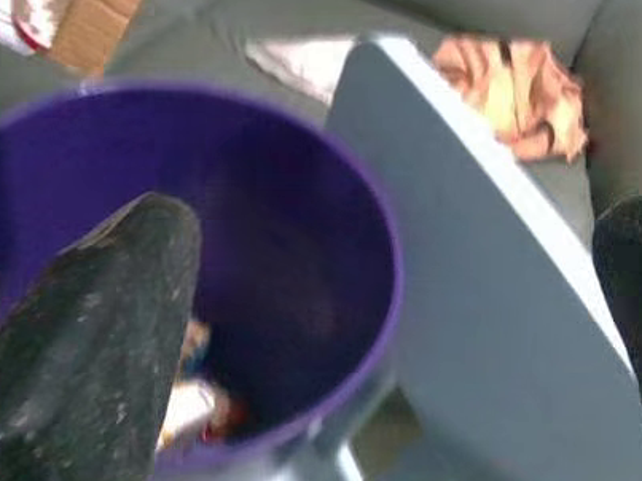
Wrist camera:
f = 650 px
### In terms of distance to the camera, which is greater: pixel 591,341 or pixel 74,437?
pixel 591,341

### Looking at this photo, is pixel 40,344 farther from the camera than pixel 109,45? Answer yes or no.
no

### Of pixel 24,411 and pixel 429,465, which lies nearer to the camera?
pixel 24,411

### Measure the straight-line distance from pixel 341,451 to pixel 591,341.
~37.1 centimeters

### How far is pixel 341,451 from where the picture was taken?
~66.7 centimeters

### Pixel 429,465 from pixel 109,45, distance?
~37.9 centimeters

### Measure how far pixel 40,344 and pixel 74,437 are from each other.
~0.9 centimeters

